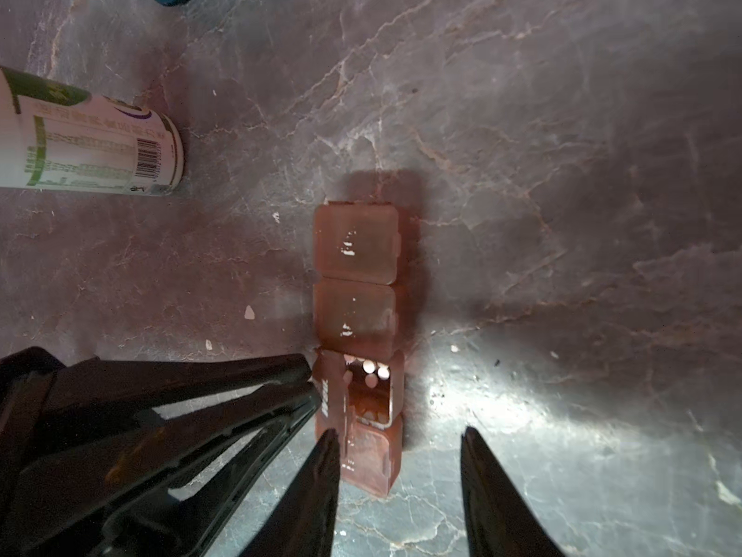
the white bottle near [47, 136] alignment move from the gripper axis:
0.156m to the left; 0.075m up.
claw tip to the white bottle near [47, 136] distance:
0.196m.
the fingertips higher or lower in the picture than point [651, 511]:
Higher.
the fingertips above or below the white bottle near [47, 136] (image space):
Below.
